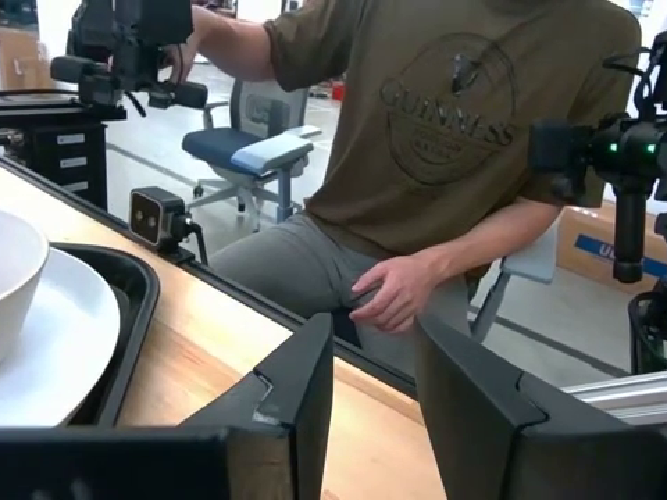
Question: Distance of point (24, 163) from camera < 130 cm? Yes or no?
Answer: Yes

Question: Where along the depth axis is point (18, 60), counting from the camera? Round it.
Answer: ~351 cm

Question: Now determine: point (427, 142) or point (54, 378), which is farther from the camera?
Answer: Point (427, 142)

